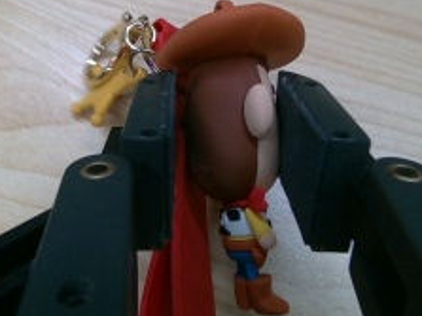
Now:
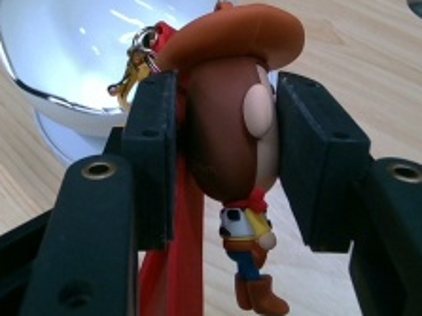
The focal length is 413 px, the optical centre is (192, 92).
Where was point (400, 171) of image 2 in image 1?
on the gripper
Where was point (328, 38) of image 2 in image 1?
out of view
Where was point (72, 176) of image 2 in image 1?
on the gripper
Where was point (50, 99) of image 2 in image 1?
out of view
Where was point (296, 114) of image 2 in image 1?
on the gripper
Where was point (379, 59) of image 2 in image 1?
out of view
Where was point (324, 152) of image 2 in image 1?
on the gripper
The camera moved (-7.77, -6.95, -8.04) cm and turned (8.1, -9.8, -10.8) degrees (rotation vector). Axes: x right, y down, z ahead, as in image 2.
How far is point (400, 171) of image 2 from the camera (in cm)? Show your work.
Match in image 1: it moves with the camera, so can't triangulate
Depth by eye ~ 7.1 cm
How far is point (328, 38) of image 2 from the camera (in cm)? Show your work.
Match in image 1: out of view, so can't triangulate
Depth by eye ~ 32.3 cm
